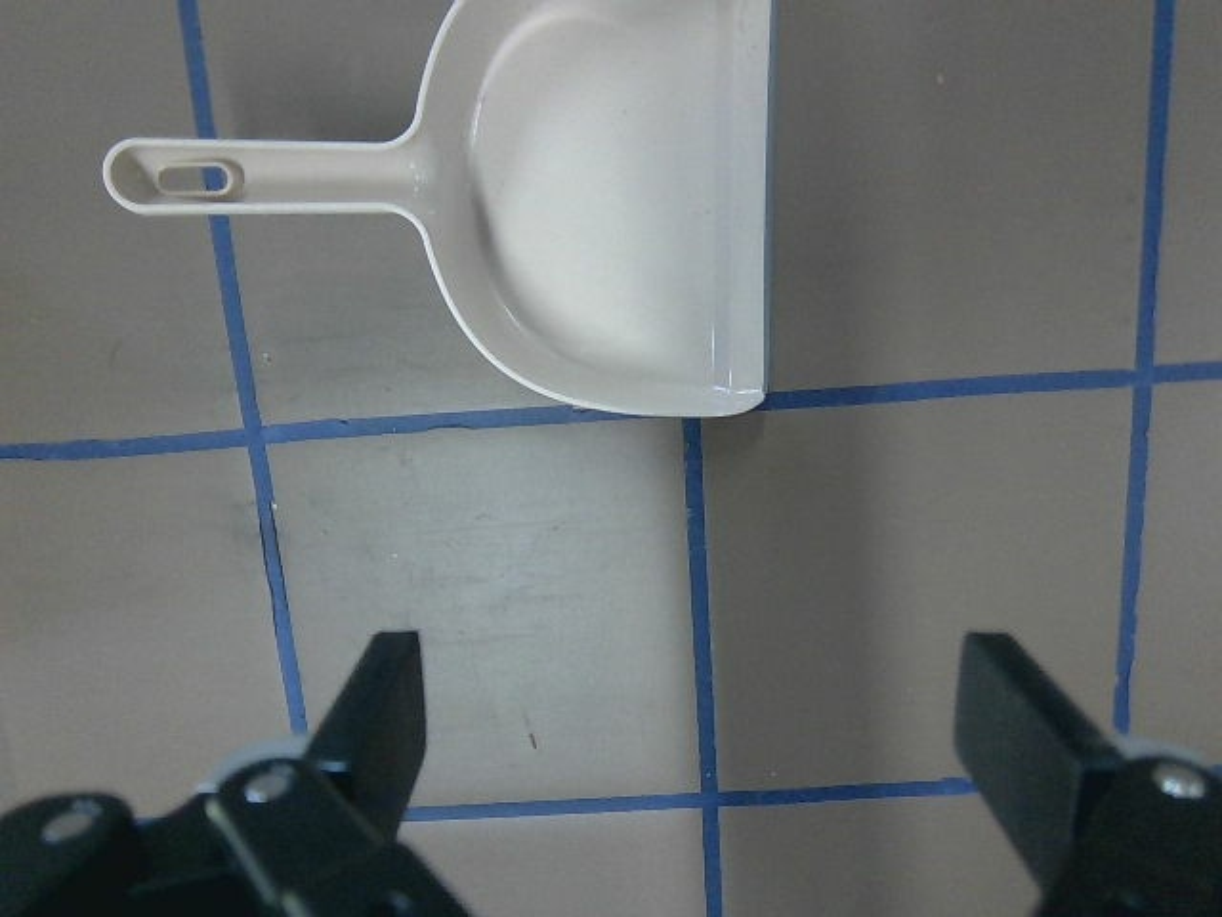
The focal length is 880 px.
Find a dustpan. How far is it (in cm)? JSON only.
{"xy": [579, 163], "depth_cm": 46.3}
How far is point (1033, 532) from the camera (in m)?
0.486
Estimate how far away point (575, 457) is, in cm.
48.3
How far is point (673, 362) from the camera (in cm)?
47.5
